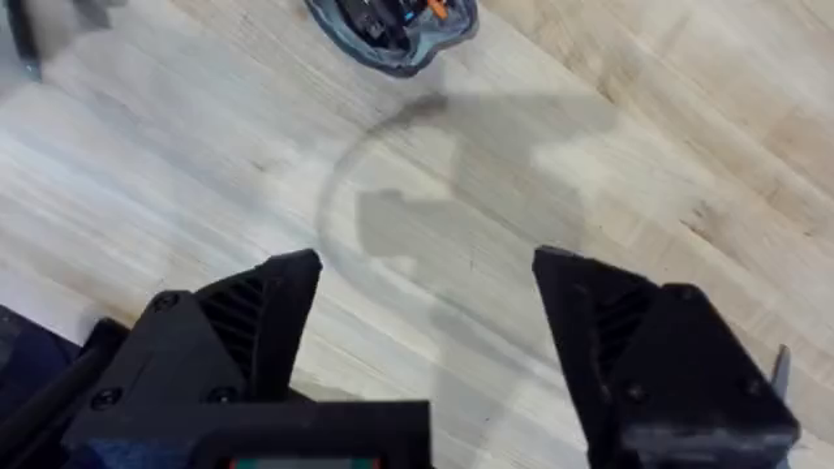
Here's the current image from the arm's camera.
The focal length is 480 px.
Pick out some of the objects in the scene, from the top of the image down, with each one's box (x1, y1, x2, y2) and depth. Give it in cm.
- gray pouch: [305, 0, 478, 78], 35.2 cm
- dark metal tool: [771, 345, 791, 469], 45.9 cm

